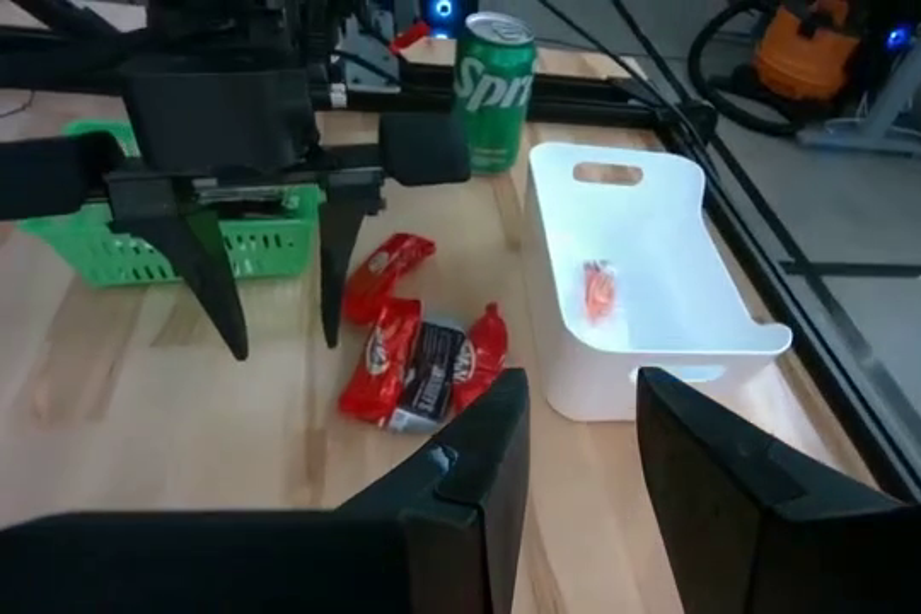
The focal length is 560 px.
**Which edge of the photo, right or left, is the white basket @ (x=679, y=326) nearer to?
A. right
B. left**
A

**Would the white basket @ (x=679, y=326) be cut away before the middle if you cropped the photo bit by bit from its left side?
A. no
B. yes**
A

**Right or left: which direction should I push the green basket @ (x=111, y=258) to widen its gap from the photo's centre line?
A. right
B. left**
B

